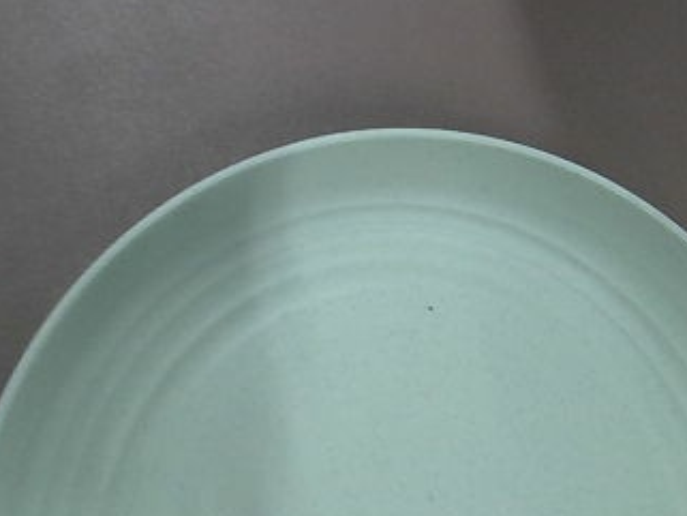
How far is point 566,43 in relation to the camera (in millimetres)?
316

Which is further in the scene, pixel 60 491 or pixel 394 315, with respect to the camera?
pixel 394 315

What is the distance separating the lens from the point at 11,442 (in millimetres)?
231

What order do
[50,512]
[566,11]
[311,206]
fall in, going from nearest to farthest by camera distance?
[50,512]
[311,206]
[566,11]

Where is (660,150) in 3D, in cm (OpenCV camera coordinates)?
(9.8, -3.4, 31.6)

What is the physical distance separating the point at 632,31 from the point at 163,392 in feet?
0.616

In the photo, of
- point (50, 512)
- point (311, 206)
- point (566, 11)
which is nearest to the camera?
point (50, 512)

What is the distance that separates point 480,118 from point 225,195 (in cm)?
9.0

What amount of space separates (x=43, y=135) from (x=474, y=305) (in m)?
0.131

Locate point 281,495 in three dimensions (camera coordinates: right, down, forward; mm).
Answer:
(-17, 63, 263)

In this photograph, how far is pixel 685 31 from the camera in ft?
1.072

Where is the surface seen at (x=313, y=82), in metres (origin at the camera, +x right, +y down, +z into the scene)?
(-0.009, -0.053, 0.294)

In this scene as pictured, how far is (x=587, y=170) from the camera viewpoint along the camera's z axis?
1.014 ft

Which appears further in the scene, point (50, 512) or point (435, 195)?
point (435, 195)

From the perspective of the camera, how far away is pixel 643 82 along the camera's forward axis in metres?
0.320

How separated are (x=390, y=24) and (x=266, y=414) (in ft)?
0.410

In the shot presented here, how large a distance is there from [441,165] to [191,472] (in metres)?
0.107

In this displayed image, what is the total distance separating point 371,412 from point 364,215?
0.054m

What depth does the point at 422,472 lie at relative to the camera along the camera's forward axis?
27.4 centimetres

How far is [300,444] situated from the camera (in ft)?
0.876

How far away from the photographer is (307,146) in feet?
0.863

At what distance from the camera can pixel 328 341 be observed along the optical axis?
273 mm

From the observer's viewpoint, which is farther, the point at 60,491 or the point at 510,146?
the point at 510,146
